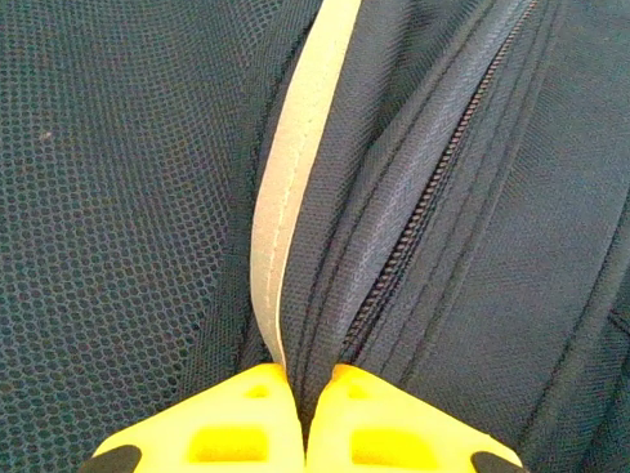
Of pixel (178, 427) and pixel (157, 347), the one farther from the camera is pixel (157, 347).
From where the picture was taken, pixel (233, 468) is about 6 cm away.
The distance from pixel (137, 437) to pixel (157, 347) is 7 cm.
